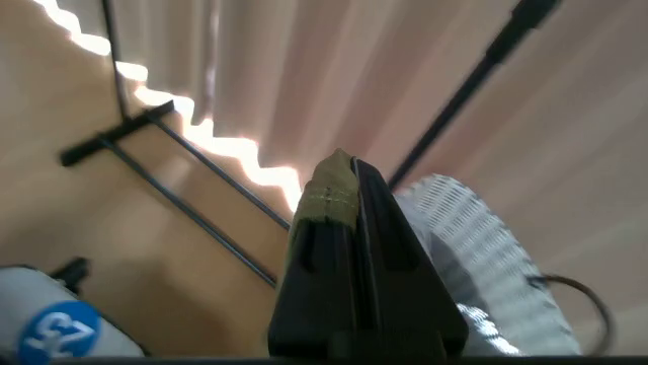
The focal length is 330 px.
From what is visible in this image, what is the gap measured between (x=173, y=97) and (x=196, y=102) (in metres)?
0.085

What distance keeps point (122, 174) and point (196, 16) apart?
0.455 metres

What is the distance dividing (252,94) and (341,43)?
1.018 feet

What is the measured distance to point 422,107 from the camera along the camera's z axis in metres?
0.691

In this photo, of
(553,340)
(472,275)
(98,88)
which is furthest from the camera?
(98,88)

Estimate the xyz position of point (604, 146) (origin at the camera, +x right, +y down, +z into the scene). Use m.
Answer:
(0.521, -0.066, 0.594)

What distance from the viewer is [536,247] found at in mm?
791

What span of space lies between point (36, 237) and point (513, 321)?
3.312ft

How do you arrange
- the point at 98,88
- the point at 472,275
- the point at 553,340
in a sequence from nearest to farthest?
the point at 553,340, the point at 472,275, the point at 98,88

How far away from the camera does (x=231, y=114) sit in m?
0.955

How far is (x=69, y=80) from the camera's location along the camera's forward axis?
1.008 metres

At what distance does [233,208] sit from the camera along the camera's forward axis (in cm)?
91.9

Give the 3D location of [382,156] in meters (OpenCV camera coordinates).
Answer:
(0.155, -0.066, 0.829)

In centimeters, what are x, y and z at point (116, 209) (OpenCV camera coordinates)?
(-51.4, 6.7, 82.5)

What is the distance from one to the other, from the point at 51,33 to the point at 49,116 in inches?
13.75

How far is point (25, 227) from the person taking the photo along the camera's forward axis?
747 millimetres

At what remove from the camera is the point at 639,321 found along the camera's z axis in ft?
2.194

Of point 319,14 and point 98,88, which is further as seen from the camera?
point 98,88

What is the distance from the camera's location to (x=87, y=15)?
99.0 cm

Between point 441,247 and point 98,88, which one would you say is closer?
point 441,247

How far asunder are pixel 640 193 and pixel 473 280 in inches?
13.90

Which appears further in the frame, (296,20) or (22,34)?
(22,34)

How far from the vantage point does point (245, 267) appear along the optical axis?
2.714 ft
